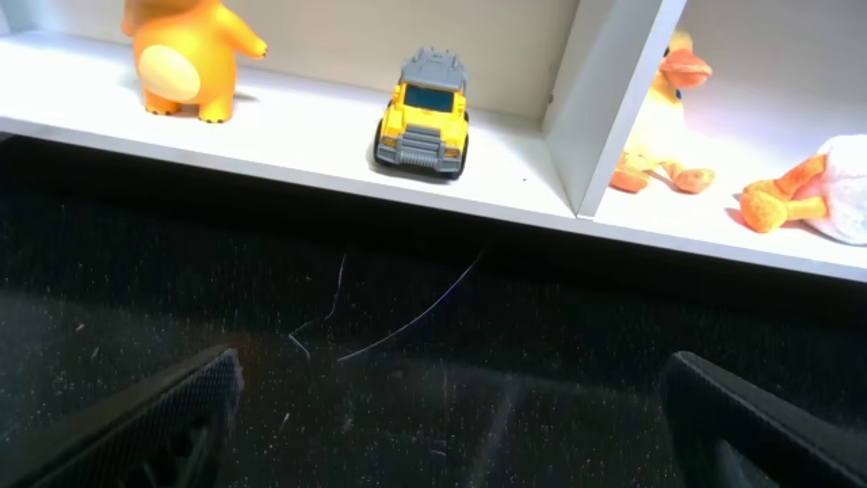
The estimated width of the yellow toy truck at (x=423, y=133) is 0.053 metres.
